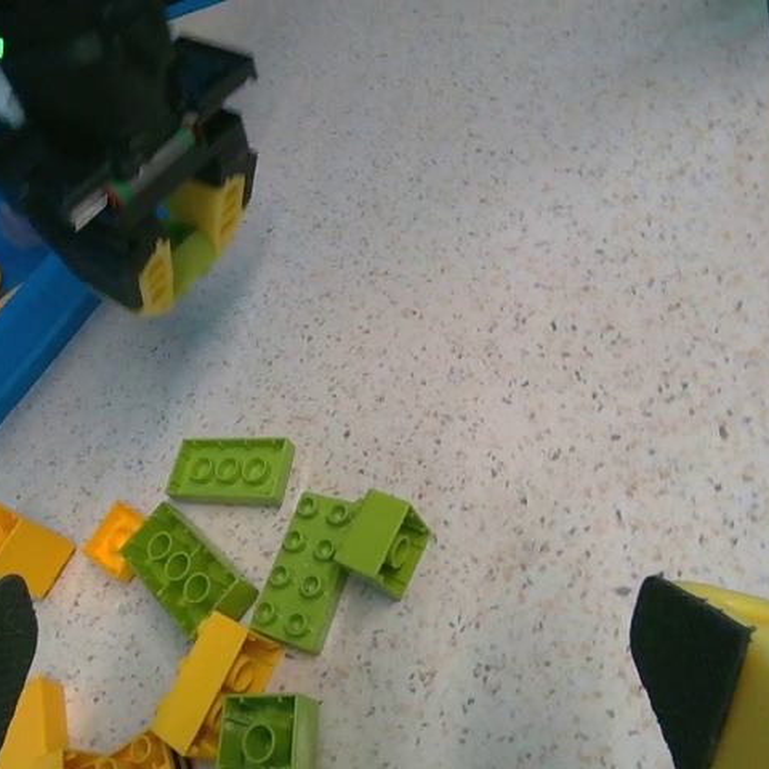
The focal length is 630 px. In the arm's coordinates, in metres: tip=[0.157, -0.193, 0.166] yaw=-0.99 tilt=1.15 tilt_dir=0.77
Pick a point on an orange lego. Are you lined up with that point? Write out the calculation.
Orange lego: at (5, 543)
Where the gripper would land if lowered vertically: (515, 745)
Offset right in the picture ≈ -0.219 m
Offset up in the picture ≈ 0.087 m
Picture right, in the arm's axes = (cos(yaw), sin(yaw)) = (cos(-0.99), sin(-0.99)) = (0.549, -0.836)
Picture up, in the arm's axes = (-sin(yaw), cos(yaw)) = (0.836, 0.549)
Move = offset right × picture right + offset up × picture up = -0.219 × (0.549, -0.836) + 0.087 × (0.836, 0.549) = (-0.047, 0.231) m
Goal = tip + move = (0.157, -0.193) + (-0.047, 0.231) = (0.110, 0.038) m
Length of the move = √((-0.047)² + 0.231²) = 0.236 m
Lined up (within 0.02 m)? 0.236 ≥ 0.02, so no
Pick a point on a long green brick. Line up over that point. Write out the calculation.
Long green brick: at (300, 596)
Where the gripper would land if lowered vertically: (515, 745)
Offset right in the picture ≈ -0.077 m
Offset up in the picture ≈ 0.055 m
Picture right, in the arm's axes = (cos(yaw), sin(yaw)) = (cos(-0.99), sin(-0.99)) = (0.549, -0.836)
Picture up, in the arm's axes = (-sin(yaw), cos(yaw)) = (0.836, 0.549)
Move = offset right × picture right + offset up × picture up = -0.077 × (0.549, -0.836) + 0.055 × (0.836, 0.549) = (0.004, 0.095) m
Goal = tip + move = (0.157, -0.193) + (0.004, 0.095) = (0.161, -0.098) m
Length of the move = √(0.004² + 0.095²) = 0.095 m
Lined up before the move (within 0.02 m)? 0.095 ≥ 0.02, so no
